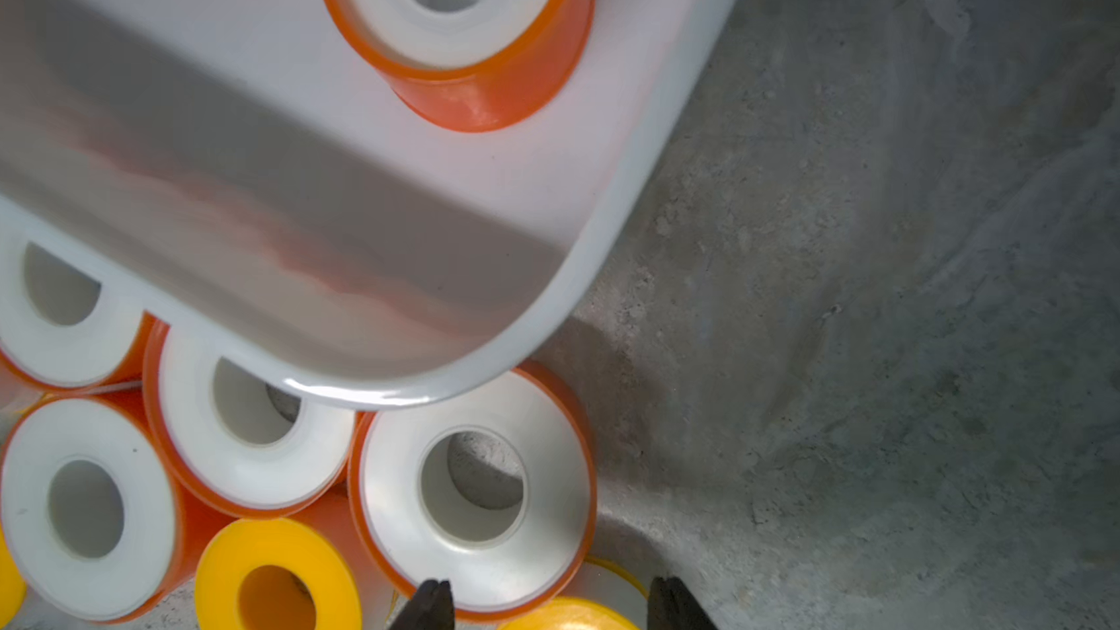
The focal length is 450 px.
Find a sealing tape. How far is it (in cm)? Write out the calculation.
Location: (477, 61)
Edges: (350, 44), (584, 44)
Size in the image = 584 - 350 = 234 px
Real size ≈ 6.2 cm
Depth = focal length * real size / size in the image = 450 * 6.2 / 234 = 11.9 cm
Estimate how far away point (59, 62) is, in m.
0.151
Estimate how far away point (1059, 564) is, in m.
0.126
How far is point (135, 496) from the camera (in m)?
0.138
